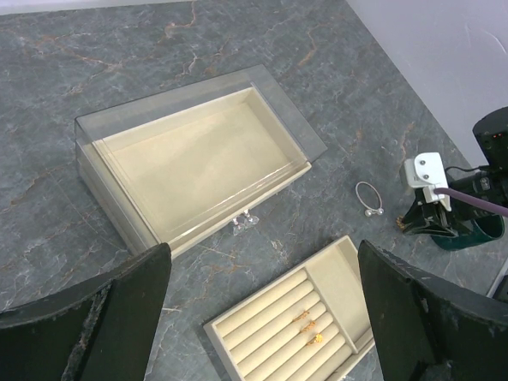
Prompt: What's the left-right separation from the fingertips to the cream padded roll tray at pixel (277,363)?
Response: 14 mm to the right

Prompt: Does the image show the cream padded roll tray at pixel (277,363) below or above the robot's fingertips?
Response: below

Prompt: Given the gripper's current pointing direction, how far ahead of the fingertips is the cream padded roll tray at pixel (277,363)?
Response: 21 mm

